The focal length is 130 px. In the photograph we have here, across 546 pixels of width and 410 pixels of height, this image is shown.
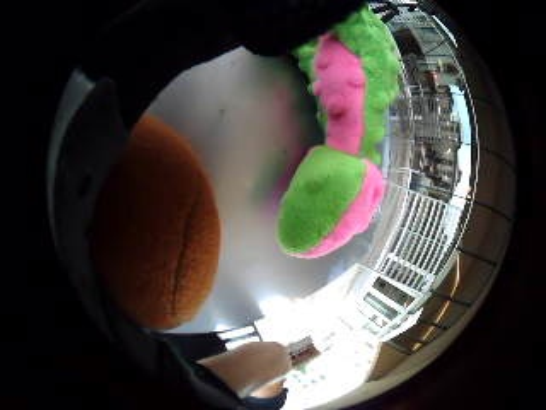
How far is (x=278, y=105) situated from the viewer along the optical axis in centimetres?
7.7

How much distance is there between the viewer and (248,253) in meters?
0.100

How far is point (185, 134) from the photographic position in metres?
0.061

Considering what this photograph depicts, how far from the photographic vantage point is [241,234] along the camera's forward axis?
3.68 inches

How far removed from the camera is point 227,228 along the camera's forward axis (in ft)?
0.289

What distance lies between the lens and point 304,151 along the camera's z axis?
0.091 metres
